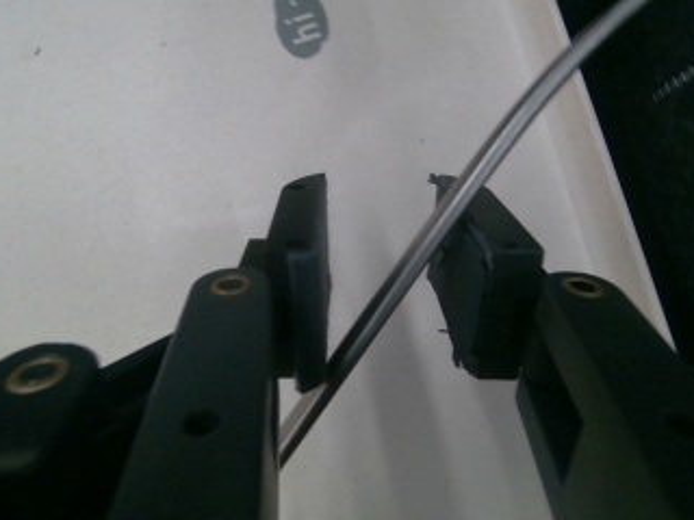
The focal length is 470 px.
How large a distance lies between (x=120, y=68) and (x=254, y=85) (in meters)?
0.048

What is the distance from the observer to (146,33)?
167mm

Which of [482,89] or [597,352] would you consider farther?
[482,89]

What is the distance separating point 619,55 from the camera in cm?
16.4

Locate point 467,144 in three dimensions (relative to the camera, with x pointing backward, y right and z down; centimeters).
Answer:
(-15.7, 4.0, -3.9)

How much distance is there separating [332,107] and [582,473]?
0.434ft

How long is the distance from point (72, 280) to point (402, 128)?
11.8 centimetres

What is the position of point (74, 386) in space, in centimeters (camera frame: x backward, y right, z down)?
(-5.8, -3.4, 1.6)

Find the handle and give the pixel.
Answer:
(382,315)

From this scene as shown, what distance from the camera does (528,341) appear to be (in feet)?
0.278

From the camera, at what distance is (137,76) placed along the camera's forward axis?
164 millimetres

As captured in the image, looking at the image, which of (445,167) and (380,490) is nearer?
(380,490)

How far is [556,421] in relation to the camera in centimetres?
7.5

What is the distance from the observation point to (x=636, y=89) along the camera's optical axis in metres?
0.160

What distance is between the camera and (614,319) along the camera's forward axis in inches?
2.77

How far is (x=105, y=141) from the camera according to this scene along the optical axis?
0.520 ft

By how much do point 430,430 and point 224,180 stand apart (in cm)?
10.2

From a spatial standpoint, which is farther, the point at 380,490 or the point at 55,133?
the point at 55,133
